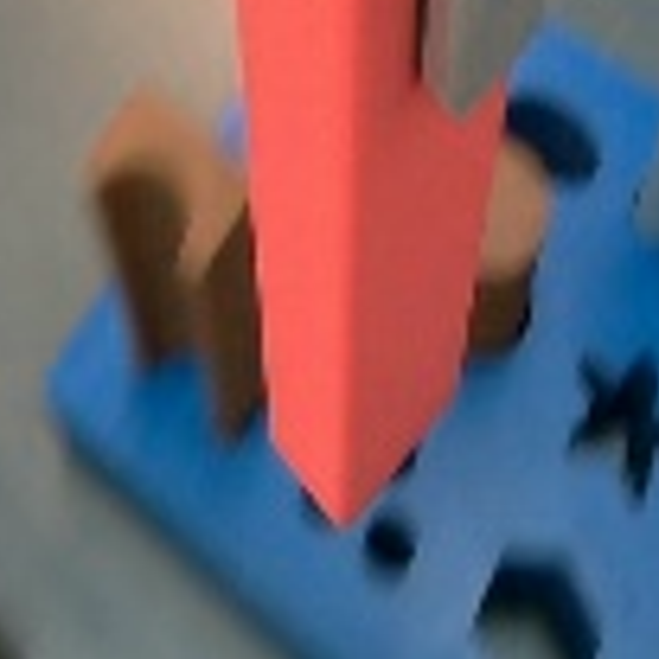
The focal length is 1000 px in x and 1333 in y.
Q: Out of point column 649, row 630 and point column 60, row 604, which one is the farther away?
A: Point column 60, row 604.
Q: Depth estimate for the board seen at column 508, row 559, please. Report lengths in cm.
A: Roughly 36.7 centimetres.
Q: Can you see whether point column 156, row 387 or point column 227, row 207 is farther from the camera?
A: Point column 156, row 387.
